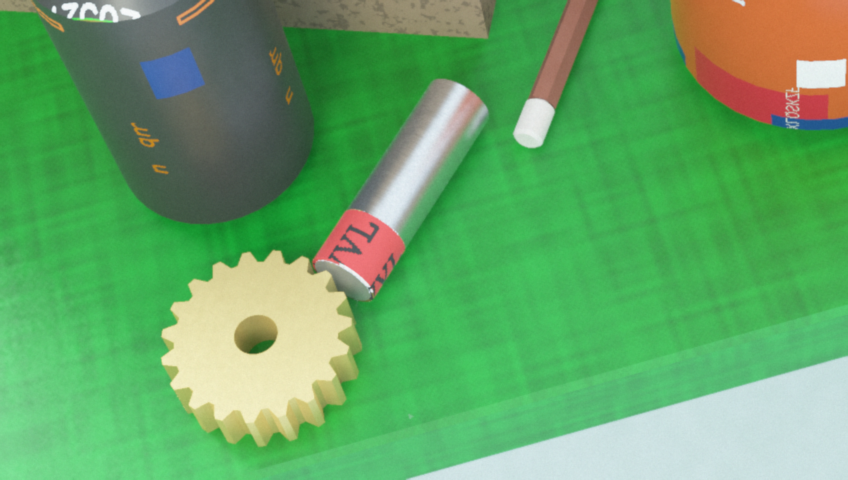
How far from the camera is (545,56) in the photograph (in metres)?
0.618

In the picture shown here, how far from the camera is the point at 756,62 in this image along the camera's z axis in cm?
56.7

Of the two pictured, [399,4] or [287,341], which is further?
[399,4]

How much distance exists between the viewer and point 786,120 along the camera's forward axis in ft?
1.924

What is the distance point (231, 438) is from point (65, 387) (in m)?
0.057

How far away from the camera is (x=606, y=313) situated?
574 millimetres

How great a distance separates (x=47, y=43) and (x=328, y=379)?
0.573ft

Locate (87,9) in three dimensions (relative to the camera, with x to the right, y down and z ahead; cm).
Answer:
(-8.8, -6.0, 51.9)

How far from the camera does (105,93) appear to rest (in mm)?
551

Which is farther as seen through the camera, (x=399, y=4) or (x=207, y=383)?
(x=399, y=4)

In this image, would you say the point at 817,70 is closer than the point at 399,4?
Yes

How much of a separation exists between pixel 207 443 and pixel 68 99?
13.8 cm

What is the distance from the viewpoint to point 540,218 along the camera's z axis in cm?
59.4

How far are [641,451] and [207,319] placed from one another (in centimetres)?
69.0

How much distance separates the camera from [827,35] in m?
0.548

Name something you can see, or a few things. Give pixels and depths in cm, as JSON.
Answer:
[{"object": "gear", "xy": [275, 373], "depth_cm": 56.3}]

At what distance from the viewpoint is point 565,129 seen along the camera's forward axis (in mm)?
609

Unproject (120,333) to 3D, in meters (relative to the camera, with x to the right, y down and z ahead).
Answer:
(-0.091, 0.028, 0.596)
